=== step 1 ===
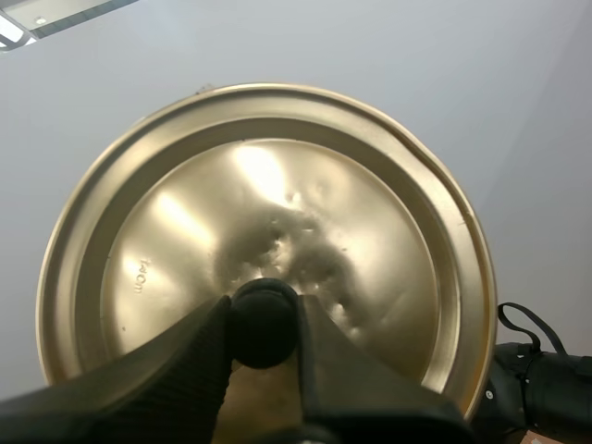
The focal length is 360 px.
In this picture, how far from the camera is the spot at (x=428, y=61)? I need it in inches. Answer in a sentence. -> From the lens, the spot at (x=428, y=61) is about 19.0 inches away.
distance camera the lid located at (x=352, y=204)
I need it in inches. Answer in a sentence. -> The camera depth at the lid located at (x=352, y=204) is 5.9 inches.
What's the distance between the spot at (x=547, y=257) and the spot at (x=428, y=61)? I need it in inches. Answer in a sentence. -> The vector from the spot at (x=547, y=257) to the spot at (x=428, y=61) has a length of 14.8 inches.
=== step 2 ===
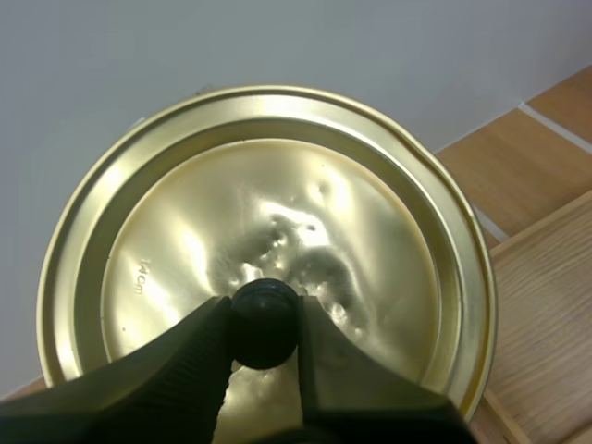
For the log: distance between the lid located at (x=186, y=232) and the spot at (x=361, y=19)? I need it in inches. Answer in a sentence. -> The estimated distance from the spot at (x=361, y=19) to the lid located at (x=186, y=232) is 9.3 inches.
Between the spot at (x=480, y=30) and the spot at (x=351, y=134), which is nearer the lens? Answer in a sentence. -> Between the spot at (x=351, y=134) and the spot at (x=480, y=30), the one more in the foreground is the spot at (x=351, y=134).
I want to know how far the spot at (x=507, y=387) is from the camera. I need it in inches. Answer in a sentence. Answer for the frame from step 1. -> From the lens, the spot at (x=507, y=387) is about 11.1 inches away.
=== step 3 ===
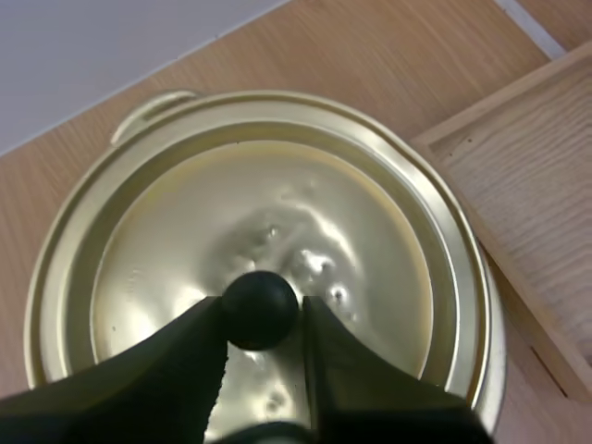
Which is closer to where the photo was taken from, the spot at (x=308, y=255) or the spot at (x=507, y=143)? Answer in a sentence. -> Between the spot at (x=308, y=255) and the spot at (x=507, y=143), the lens is nearest to the spot at (x=308, y=255).
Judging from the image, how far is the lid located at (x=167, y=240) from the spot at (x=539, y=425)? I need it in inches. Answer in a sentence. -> The direct distance between the lid located at (x=167, y=240) and the spot at (x=539, y=425) works out to 8.3 inches.
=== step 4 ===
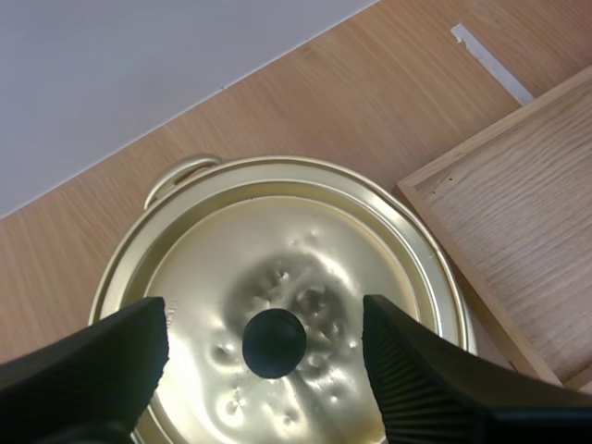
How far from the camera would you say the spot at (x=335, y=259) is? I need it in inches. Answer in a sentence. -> The range from the camera to the spot at (x=335, y=259) is 7.0 inches.
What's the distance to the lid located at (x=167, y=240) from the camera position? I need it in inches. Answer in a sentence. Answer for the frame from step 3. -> The estimated depth of the lid located at (x=167, y=240) from the camera is 5.5 inches.
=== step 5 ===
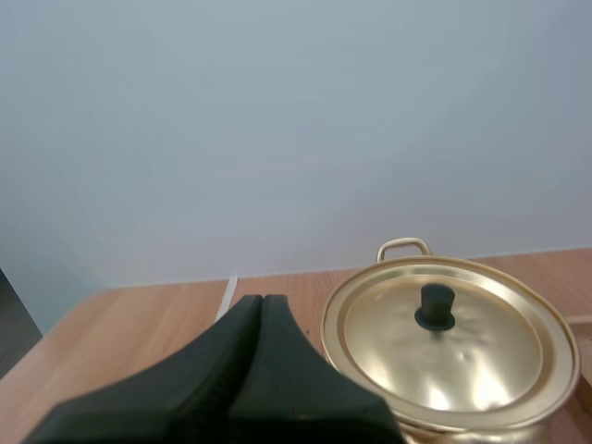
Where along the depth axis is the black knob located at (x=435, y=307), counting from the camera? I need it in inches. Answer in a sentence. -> The black knob located at (x=435, y=307) has a depth from the camera of 9.7 inches.
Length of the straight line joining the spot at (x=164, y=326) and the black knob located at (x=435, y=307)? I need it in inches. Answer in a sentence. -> As the crow flies, the spot at (x=164, y=326) to the black knob located at (x=435, y=307) is 12.3 inches.
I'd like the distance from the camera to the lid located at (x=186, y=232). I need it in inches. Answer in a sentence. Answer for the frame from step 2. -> The lid located at (x=186, y=232) appears at a camera distance of 5.8 inches.
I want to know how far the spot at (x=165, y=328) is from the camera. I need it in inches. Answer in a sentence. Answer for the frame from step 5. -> The camera is separated from the spot at (x=165, y=328) by 16.3 inches.
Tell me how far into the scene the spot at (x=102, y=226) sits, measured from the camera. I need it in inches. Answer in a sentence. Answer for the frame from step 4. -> Relative to the camera, the spot at (x=102, y=226) sits at a depth of 10.7 inches.
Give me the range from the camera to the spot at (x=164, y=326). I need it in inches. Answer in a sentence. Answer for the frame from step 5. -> The range from the camera to the spot at (x=164, y=326) is 16.5 inches.
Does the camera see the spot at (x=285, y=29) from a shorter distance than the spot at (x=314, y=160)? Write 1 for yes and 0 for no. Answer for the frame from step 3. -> 0
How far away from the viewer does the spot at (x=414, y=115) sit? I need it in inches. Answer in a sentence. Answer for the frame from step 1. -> Judging by eye, the spot at (x=414, y=115) is 19.3 inches from the camera.
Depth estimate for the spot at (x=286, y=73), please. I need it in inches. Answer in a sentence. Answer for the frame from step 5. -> The spot at (x=286, y=73) appears at a camera distance of 15.1 inches.
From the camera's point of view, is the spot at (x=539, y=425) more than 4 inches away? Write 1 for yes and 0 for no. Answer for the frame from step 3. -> 1
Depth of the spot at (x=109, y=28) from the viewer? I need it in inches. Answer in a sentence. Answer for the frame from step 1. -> Relative to the camera, the spot at (x=109, y=28) sits at a depth of 15.7 inches.
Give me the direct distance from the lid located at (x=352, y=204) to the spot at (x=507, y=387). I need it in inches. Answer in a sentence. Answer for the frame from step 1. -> Taking depth into account, the lid located at (x=352, y=204) and the spot at (x=507, y=387) are 9.4 inches apart.
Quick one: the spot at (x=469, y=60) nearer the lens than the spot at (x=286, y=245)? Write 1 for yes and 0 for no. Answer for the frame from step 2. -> 0
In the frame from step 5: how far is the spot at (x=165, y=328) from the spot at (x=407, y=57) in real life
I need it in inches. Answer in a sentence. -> A string stretched from the spot at (x=407, y=57) to the spot at (x=165, y=328) would measure 15.8 inches.
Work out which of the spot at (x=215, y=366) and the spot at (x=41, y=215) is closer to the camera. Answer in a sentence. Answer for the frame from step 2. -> Looking at the spot at (x=215, y=366) and the spot at (x=41, y=215), what sits nearer the lens is the spot at (x=215, y=366).
